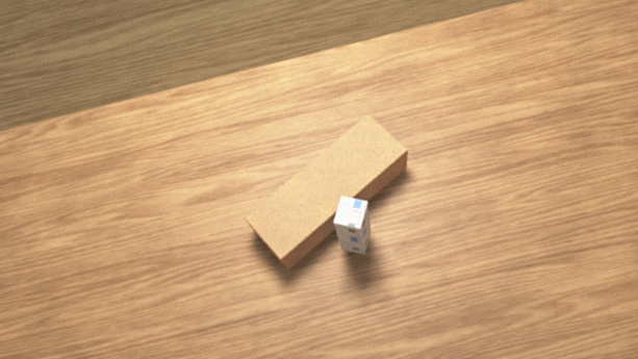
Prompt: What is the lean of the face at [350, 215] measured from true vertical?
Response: roughly 90 degrees

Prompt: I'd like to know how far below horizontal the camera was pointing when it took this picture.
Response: roughly 64 degrees

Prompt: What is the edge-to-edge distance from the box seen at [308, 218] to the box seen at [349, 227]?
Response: roughly 7mm

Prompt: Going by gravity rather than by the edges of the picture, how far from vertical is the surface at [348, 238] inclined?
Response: roughly 0 degrees

